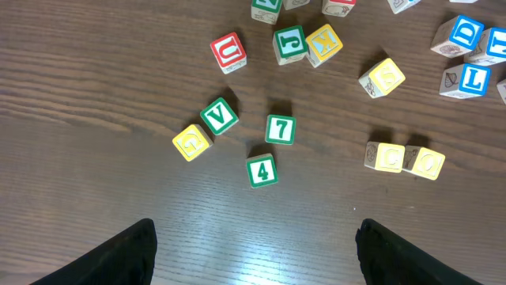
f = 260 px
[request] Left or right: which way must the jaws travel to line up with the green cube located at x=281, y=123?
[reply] Right.
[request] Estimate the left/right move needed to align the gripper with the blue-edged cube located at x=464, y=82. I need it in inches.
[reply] Right by 8.9 inches.
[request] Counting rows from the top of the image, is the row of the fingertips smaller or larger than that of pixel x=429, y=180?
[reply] Larger.
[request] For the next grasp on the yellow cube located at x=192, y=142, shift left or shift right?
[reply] Left.
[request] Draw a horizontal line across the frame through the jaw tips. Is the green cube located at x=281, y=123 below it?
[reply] No.
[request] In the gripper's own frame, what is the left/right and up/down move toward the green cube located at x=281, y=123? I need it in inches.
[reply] Right by 1.2 inches / down by 1.2 inches.
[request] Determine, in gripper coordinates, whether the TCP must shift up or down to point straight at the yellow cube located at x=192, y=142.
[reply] Down.
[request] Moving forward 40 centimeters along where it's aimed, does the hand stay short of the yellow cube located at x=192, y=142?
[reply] No.
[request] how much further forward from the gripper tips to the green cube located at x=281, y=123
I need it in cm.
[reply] About 18.6 centimeters.
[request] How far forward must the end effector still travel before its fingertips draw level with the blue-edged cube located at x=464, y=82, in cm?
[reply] About 20.6 centimeters.
